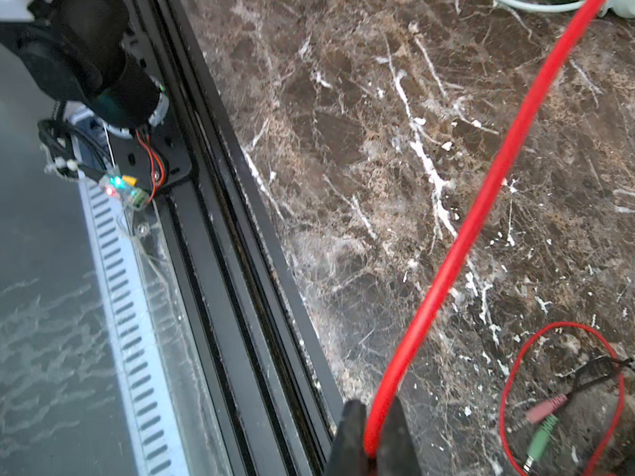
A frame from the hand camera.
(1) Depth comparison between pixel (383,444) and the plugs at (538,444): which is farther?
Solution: plugs at (538,444)
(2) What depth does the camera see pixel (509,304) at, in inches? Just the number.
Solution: 11.0
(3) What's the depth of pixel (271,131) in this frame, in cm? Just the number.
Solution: 37.8
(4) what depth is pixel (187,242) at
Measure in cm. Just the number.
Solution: 36.1
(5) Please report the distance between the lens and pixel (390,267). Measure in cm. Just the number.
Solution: 31.1
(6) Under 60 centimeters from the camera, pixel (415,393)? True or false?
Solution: True.
